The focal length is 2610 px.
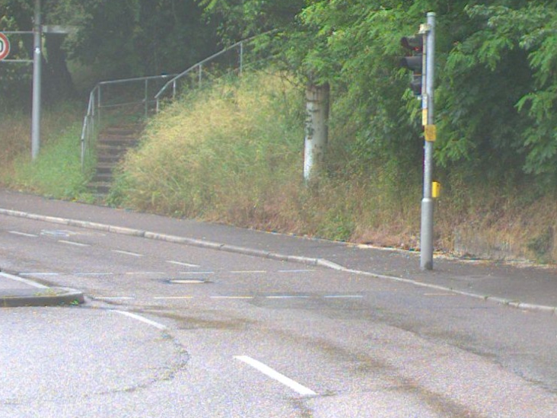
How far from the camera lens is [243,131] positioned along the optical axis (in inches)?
1764

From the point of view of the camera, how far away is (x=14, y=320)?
83.0 feet

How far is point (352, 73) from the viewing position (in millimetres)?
40274

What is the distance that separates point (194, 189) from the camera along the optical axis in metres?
45.6

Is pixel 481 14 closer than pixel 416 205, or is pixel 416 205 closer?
pixel 481 14

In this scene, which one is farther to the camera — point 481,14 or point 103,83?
point 103,83

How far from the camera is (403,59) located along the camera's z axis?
3673cm

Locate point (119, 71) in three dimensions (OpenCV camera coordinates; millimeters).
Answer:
(-3493, -2988, 57659)

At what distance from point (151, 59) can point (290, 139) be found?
10.7 metres

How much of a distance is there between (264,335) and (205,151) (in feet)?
69.1

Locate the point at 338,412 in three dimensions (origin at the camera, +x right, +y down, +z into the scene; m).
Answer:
(0.40, 1.36, 17.51)

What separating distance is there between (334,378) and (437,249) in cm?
1664

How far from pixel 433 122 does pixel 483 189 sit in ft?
4.58

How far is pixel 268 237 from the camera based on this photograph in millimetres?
39386

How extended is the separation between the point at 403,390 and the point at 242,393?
1274 millimetres

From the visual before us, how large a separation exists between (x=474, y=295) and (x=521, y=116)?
5413 mm

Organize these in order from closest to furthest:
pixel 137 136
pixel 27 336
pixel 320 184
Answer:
pixel 27 336, pixel 320 184, pixel 137 136

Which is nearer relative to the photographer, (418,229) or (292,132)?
(418,229)

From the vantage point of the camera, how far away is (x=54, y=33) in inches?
2168

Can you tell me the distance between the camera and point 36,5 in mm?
56639

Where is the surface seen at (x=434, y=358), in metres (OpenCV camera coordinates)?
(1.30, 1.24, 21.74)

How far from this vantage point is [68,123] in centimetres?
5409

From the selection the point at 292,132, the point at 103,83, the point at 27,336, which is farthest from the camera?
the point at 103,83
